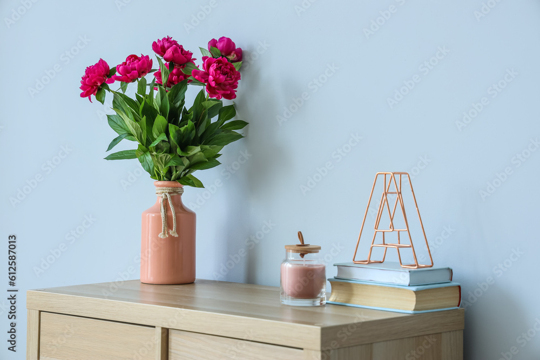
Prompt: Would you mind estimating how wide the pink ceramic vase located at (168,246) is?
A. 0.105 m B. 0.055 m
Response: A. 0.105 m

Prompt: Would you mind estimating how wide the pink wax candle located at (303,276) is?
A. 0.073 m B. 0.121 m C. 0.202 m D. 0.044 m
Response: A. 0.073 m

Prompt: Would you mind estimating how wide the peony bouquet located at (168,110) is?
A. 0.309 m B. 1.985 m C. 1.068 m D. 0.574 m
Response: A. 0.309 m

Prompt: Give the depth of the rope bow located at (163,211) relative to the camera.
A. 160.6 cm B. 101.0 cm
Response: A. 160.6 cm

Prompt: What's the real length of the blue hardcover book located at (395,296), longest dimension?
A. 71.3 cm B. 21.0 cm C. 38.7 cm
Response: B. 21.0 cm

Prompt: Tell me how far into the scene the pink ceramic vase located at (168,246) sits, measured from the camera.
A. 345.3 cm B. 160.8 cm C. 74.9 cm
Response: B. 160.8 cm

